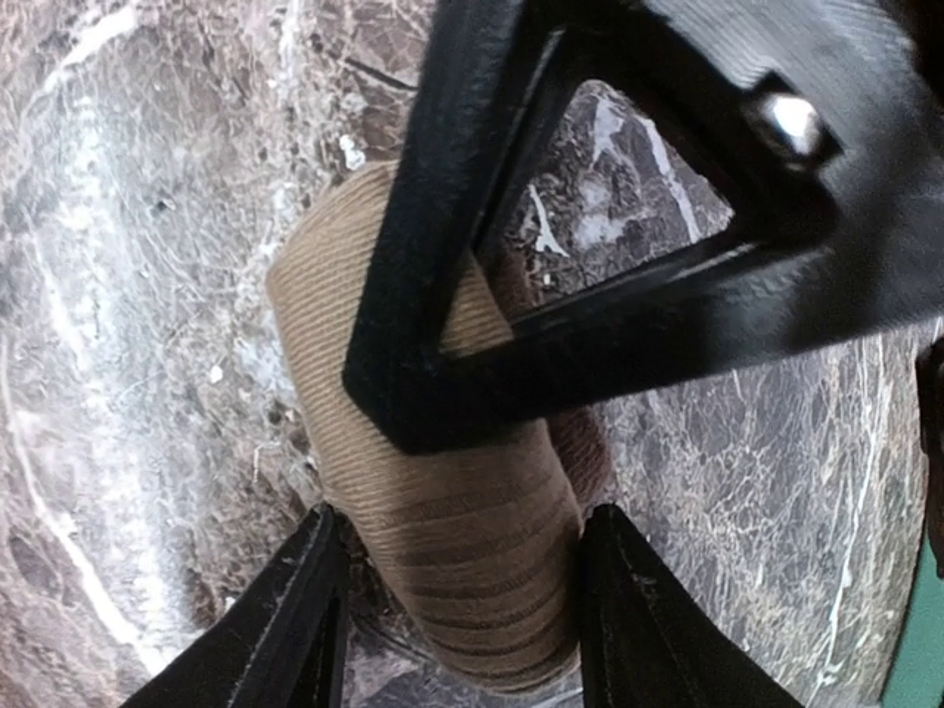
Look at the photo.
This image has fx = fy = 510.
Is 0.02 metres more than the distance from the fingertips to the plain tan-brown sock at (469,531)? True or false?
true

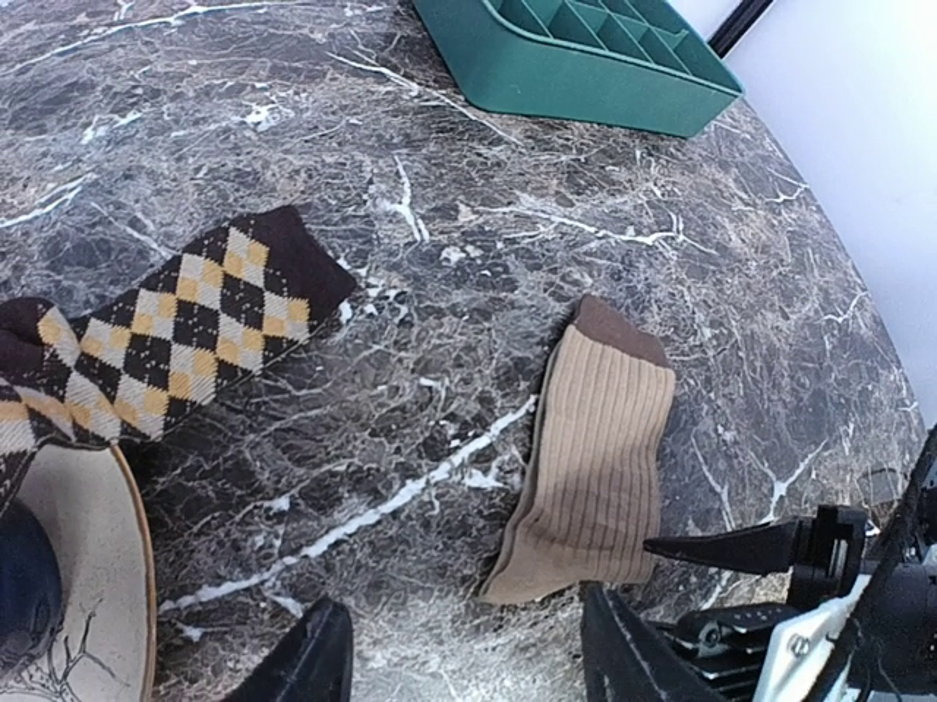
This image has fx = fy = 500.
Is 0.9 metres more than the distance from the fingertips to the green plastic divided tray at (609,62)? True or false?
true

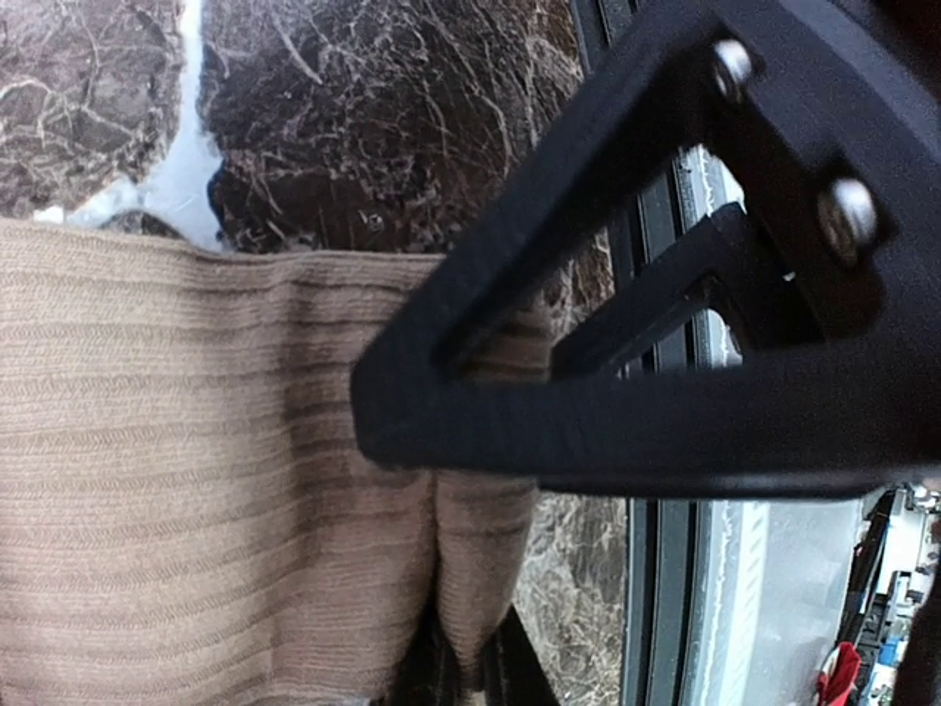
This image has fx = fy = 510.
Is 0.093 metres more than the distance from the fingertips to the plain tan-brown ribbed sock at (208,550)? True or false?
true

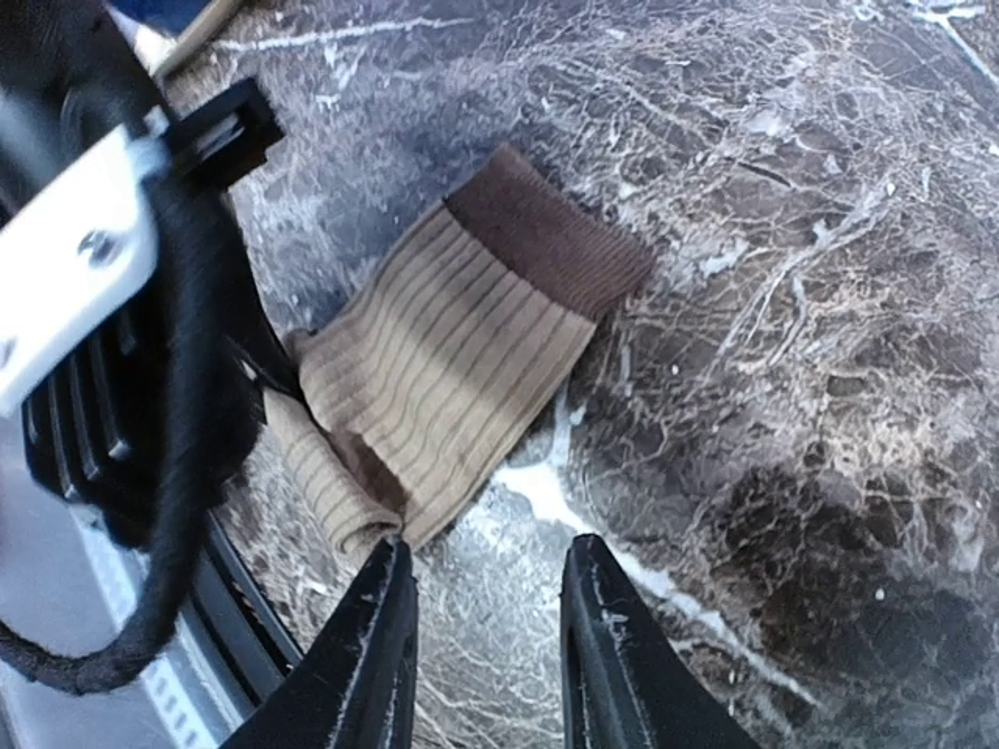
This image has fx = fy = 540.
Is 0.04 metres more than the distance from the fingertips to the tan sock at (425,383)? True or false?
false

